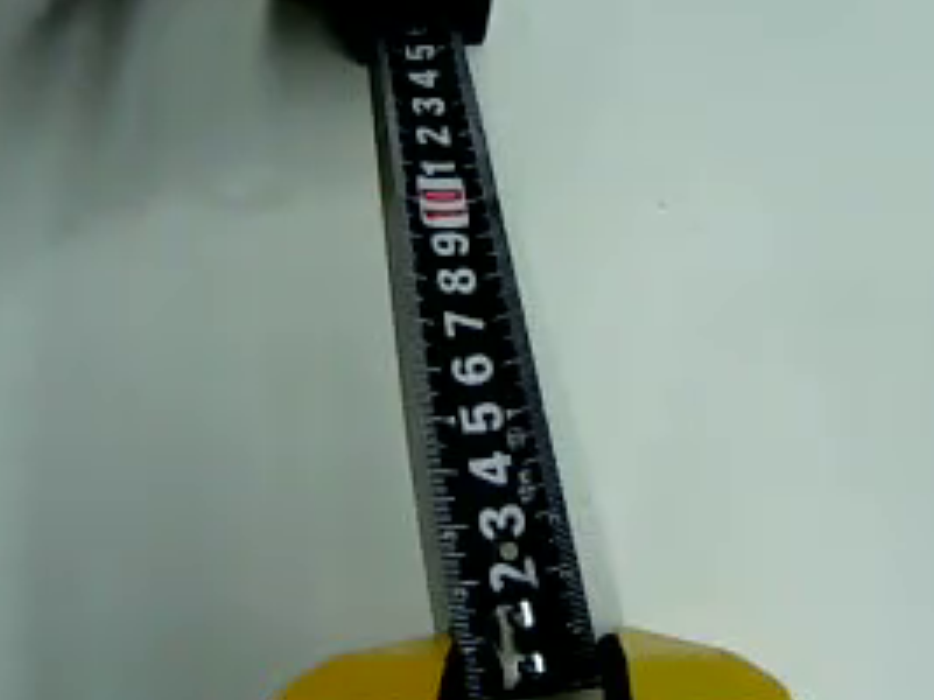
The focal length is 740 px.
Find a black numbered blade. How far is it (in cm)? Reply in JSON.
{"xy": [494, 516], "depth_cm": 12.4}
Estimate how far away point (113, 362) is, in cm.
15.5
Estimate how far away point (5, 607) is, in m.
0.13
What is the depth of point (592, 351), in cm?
15.2
